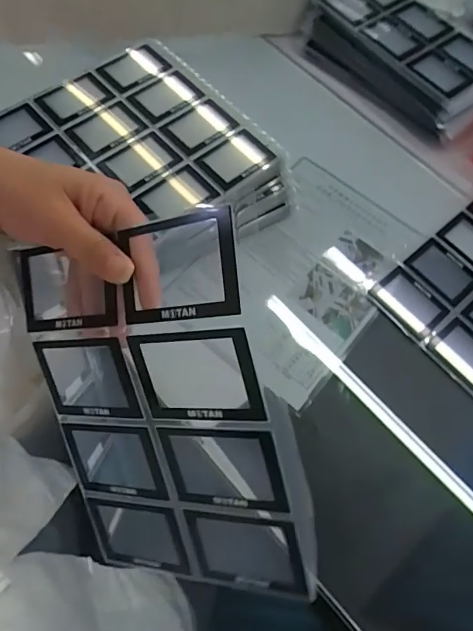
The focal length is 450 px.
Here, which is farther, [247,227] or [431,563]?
[431,563]

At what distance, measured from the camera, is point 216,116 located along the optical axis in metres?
0.578

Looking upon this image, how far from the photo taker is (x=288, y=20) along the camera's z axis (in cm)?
81.6

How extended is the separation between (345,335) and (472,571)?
1059 mm

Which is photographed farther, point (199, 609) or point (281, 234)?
point (199, 609)

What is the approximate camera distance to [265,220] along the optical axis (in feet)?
1.883

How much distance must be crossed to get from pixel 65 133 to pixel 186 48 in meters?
0.309

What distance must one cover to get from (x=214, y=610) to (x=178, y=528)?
38.13 inches

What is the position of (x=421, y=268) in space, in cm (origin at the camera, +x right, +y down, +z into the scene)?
(23.5, -6.0, 56.5)

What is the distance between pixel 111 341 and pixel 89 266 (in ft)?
0.166

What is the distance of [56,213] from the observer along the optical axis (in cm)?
27.1

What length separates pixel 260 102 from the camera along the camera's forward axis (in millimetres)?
833

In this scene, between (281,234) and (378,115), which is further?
(378,115)

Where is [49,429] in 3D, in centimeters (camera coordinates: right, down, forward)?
(-27.3, 16.7, 66.4)

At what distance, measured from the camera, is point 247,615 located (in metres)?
1.107

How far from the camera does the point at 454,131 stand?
24.82 inches

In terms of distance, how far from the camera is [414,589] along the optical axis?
4.250ft

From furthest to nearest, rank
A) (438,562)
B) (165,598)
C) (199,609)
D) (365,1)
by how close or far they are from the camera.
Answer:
(438,562) > (199,609) > (365,1) > (165,598)

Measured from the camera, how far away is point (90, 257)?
28.4 cm

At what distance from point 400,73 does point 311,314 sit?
383mm

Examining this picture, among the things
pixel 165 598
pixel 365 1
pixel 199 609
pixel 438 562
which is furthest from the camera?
pixel 438 562

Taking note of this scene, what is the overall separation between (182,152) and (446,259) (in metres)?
0.365

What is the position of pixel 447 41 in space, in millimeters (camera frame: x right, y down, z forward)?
(313, -407, 654)
